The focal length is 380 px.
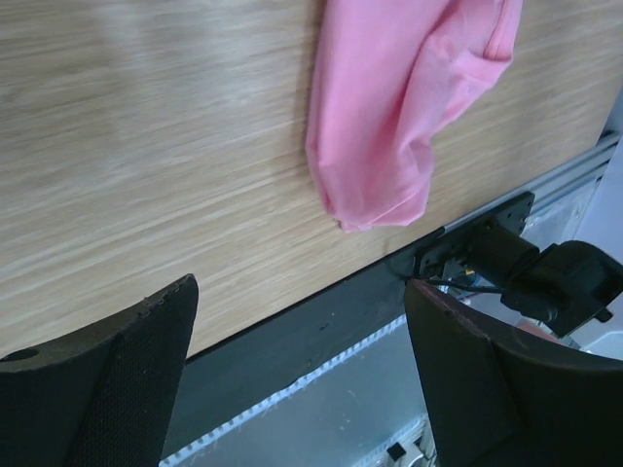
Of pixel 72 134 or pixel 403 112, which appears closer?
pixel 72 134

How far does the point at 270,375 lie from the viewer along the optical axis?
377 mm

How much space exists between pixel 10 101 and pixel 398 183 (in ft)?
0.646

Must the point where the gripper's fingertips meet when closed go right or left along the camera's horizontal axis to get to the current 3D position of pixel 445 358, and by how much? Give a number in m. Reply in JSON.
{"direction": "right", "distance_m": 0.041}

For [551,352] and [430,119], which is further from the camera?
[430,119]

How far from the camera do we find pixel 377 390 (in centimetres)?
54.0

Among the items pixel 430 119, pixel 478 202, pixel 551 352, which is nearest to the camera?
pixel 551 352

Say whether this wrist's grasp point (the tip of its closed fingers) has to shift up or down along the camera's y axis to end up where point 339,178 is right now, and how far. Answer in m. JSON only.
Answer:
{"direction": "up", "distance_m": 0.055}

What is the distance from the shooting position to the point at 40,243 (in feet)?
0.656

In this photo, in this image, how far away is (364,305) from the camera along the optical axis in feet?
1.339

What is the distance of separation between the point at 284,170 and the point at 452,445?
0.198 m

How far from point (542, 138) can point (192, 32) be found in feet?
1.359

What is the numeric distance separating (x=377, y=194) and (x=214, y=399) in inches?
9.65

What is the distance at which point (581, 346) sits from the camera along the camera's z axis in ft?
1.156

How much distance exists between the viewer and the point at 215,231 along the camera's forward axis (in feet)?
0.845

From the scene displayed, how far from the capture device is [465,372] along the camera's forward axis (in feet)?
0.310

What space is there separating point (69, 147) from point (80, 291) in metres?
0.090

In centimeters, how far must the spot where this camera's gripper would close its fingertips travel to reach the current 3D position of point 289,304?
19.8

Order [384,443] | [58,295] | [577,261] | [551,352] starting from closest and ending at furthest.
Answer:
[551,352]
[58,295]
[577,261]
[384,443]

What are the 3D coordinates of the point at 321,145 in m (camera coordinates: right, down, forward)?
(0.006, -0.058, 0.245)

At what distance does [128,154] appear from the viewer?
20.1cm

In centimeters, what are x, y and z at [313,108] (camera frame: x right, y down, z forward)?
(0.1, -8.1, 24.3)

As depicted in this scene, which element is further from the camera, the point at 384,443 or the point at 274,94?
the point at 384,443

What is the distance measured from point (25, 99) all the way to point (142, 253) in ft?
0.334

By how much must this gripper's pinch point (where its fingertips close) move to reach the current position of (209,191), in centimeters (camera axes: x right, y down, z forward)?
(-6.1, -4.6, 9.0)

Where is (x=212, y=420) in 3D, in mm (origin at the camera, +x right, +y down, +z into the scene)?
(-95, 177, 362)

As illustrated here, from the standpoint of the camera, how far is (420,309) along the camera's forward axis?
0.428 feet
